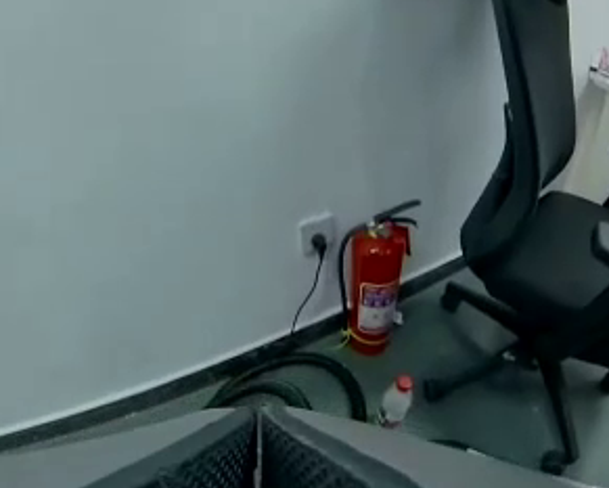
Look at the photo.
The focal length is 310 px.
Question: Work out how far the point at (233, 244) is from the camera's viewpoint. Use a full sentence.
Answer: Seen from the camera, the point at (233, 244) lies at a depth of 711 mm.

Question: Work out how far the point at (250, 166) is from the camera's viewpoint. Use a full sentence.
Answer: Seen from the camera, the point at (250, 166) lies at a depth of 632 mm.

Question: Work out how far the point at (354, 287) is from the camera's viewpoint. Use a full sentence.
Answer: Seen from the camera, the point at (354, 287) lies at a depth of 883 mm.

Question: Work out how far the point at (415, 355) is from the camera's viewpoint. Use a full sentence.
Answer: Seen from the camera, the point at (415, 355) lies at a depth of 985 mm.

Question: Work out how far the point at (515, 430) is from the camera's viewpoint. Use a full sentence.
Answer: Seen from the camera, the point at (515, 430) lies at a depth of 766 mm.

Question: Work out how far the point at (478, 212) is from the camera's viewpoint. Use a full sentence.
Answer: Seen from the camera, the point at (478, 212) lies at a depth of 729 mm.

